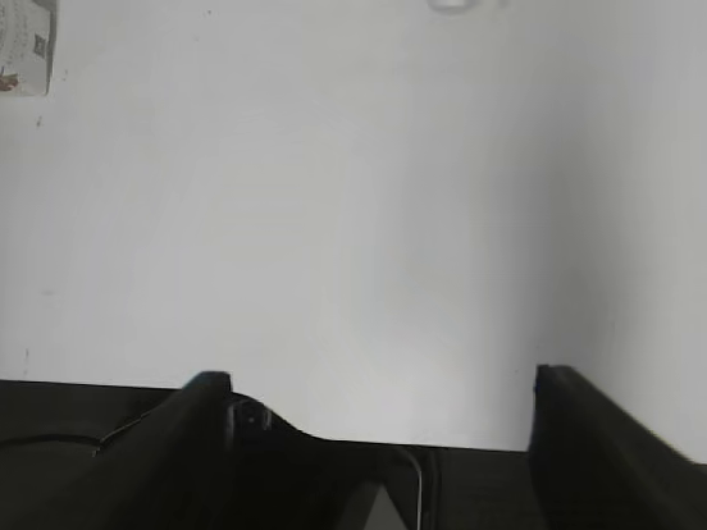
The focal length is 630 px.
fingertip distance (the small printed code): 14 inches.
